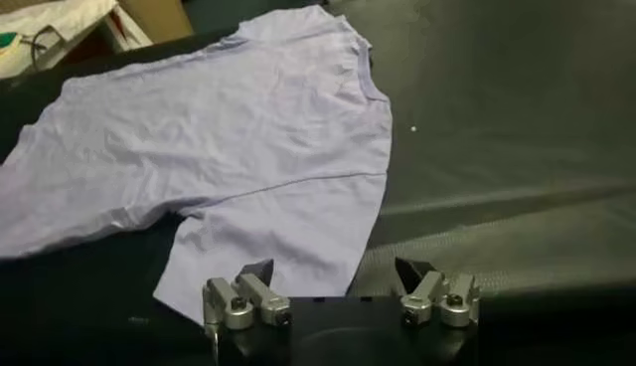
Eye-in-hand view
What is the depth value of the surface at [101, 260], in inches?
12.3 in
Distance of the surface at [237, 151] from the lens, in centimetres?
36.4 cm
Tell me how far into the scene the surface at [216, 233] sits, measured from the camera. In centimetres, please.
28.7 cm
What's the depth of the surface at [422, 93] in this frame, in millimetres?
396 mm
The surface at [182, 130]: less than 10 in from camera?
No
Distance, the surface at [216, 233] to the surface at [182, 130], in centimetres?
18.6 cm
